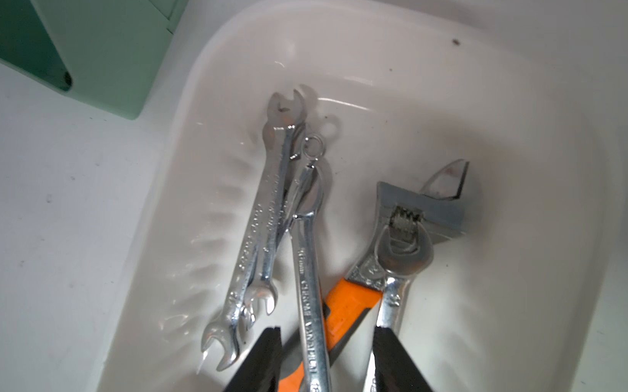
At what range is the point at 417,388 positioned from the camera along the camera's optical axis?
0.212ft

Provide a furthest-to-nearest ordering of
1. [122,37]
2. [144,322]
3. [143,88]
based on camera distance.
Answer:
[143,88] → [122,37] → [144,322]

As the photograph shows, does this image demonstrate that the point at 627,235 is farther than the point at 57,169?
No

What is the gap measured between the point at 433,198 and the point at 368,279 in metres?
0.056

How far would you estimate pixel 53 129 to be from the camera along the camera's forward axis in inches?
7.50

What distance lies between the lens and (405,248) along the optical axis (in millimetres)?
137

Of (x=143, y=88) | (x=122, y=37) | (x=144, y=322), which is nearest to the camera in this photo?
(x=144, y=322)

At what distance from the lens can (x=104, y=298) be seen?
18.0 centimetres

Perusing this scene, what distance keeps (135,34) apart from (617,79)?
0.905 feet

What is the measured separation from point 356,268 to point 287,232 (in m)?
0.046

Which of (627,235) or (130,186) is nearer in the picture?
(627,235)

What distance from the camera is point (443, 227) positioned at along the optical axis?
0.448 ft

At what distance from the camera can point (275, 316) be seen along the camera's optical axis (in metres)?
0.160

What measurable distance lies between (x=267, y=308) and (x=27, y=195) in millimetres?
193

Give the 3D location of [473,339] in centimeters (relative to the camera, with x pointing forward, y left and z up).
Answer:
(14.1, -8.9, -7.5)

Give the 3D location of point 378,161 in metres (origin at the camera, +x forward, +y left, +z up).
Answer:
(0.152, -0.039, 0.019)

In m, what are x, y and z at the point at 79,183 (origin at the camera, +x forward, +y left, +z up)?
(0.186, 0.164, 0.008)

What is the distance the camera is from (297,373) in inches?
5.77

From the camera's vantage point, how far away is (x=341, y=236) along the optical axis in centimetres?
15.5

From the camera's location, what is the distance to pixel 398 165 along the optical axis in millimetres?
150

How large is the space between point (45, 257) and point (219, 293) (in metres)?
0.132

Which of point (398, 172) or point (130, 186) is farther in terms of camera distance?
point (130, 186)

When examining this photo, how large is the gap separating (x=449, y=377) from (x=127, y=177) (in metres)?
0.233
